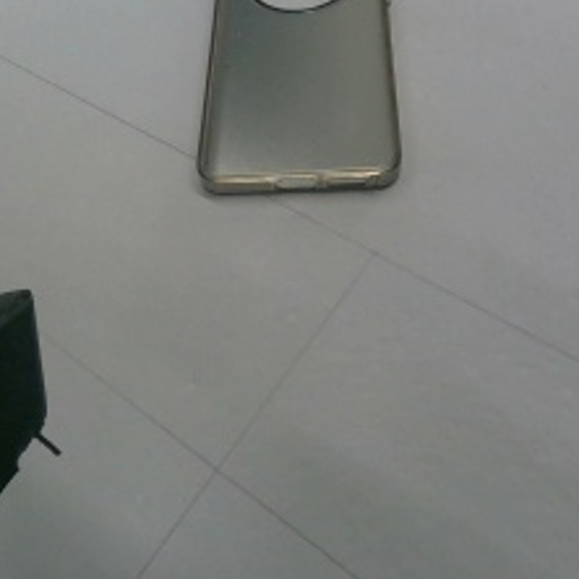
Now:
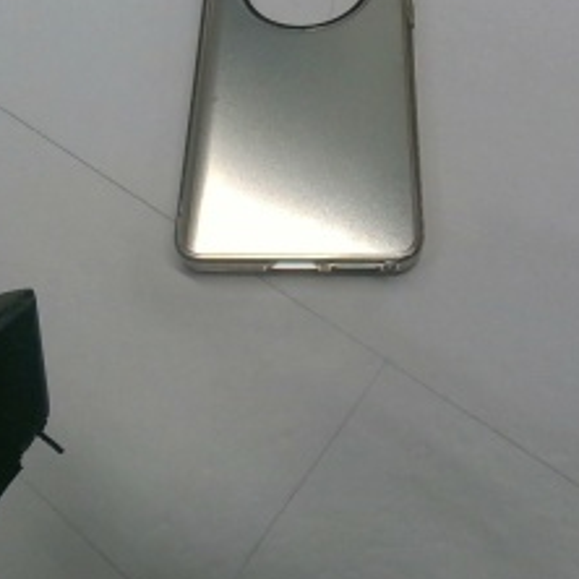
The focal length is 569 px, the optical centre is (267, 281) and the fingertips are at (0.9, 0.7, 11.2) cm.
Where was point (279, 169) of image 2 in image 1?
[281, 114]
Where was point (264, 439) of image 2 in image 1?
[273, 316]
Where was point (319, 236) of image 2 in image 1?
[315, 159]
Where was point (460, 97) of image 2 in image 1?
[429, 56]
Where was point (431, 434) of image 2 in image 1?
[413, 306]
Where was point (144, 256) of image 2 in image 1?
[171, 185]
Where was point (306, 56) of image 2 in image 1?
[301, 31]
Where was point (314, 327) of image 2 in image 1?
[313, 229]
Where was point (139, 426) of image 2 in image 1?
[168, 312]
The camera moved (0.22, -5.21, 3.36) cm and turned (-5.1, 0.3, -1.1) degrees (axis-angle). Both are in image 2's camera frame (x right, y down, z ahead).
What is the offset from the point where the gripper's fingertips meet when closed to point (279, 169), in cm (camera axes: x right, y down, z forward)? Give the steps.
Same point in image 1: (281, 114)
Lens distortion: small
With the camera's turn undone = (281, 114) rotated by (5.1, -0.3, 1.1) degrees = (282, 58)
Shift in y = 58 - 169 = -111 px
Pixels from centre = 58 - 281 = -223 px
Depth = (focal length × move down - pixels from centre × move ahead) / shift = (569 × (-5.21) - (-223) × 3.36) / (-111) = (-2964.49 - (-749.28)) / (-111) = -2215.21 / (-111) = 20.0 cm
Right of the camera = (x - centre x) × depth / focal length = (279 - 267) × 20.0 / 569 = 0.4 cm
Down from the camera = (y - centre y) × depth / focal length = (169 - 281) × 20.0 / 569 = -3.9 cm
From the fingertips = (right, down, depth) - fingertips = (0.4, -3.9, 20.0) - (0.9, 0.7, 11.2) = (-0.5, -4.6, 8.8) cm
Between the fingers? no
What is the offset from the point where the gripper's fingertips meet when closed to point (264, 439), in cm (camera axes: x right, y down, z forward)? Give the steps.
Same point in image 1: (273, 316)
Lens distortion: small
With the camera's turn undone = (273, 316) rotated by (5.1, -0.3, 1.1) degrees = (270, 265)
Shift in y = 265 - 439 = -174 px
Pixels from centre = 265 - 281 = -16 px
Depth = (focal length × move down - pixels from centre × move ahead) / shift = (569 × (-5.21) - (-16) × 3.36) / (-174) = (-2964.49 - (-53.76)) / (-174) = -2910.73 / (-174) = 16.7 cm
Right of the camera = (x - centre x) × depth / focal length = (264 - 267) × 16.7 / 569 = -0.1 cm
Down from the camera = (y - centre y) × depth / focal length = (439 - 281) × 16.7 / 569 = 4.6 cm
From the fingertips = (right, down, depth) - fingertips = (-0.1, 4.6, 16.7) - (0.9, 0.7, 11.2) = (-1.0, 3.9, 5.5) cm
Between the fingers? no
